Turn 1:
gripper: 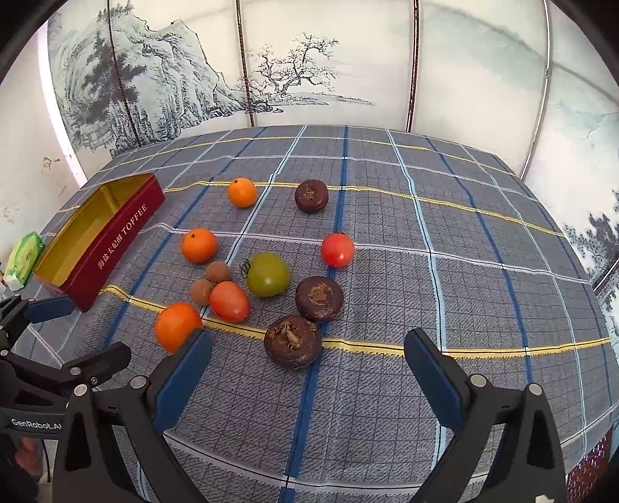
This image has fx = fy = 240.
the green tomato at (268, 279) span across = 3.7 cm
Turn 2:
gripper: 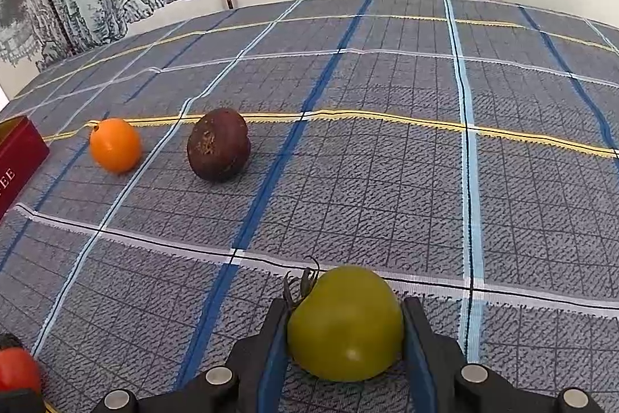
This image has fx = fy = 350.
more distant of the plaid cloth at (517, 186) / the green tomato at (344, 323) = the plaid cloth
